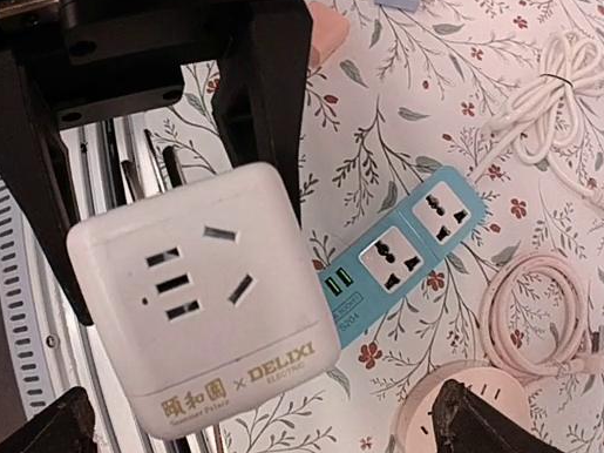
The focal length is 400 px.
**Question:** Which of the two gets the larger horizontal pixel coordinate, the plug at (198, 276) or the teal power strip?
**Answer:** The teal power strip.

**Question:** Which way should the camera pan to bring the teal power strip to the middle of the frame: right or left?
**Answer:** Right.

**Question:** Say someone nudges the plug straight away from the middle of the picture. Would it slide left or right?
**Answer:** Left.

